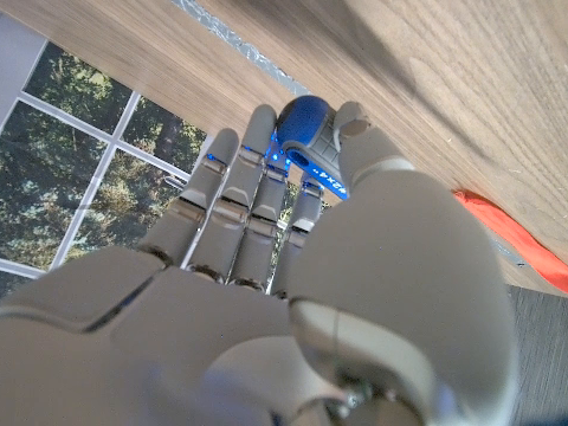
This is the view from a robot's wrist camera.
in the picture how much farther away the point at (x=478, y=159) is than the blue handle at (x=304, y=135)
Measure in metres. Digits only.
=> 0.116
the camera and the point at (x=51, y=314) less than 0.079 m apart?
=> yes
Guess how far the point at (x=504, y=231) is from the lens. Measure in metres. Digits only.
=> 0.359
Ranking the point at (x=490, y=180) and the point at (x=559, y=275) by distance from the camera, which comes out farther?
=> point at (x=559, y=275)
